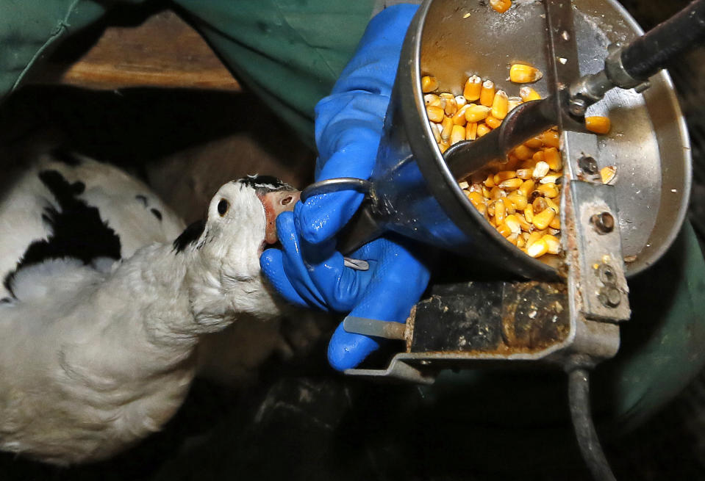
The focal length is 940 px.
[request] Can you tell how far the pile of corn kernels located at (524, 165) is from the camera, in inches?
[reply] about 23.1 inches
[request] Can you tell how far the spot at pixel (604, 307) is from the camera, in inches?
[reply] about 17.9 inches
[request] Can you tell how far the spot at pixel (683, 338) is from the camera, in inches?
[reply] about 30.8 inches
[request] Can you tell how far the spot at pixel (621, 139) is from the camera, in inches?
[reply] about 21.8 inches
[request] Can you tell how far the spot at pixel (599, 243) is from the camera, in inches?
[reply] about 18.4 inches
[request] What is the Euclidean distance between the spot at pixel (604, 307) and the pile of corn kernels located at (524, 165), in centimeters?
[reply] about 15.4 centimeters
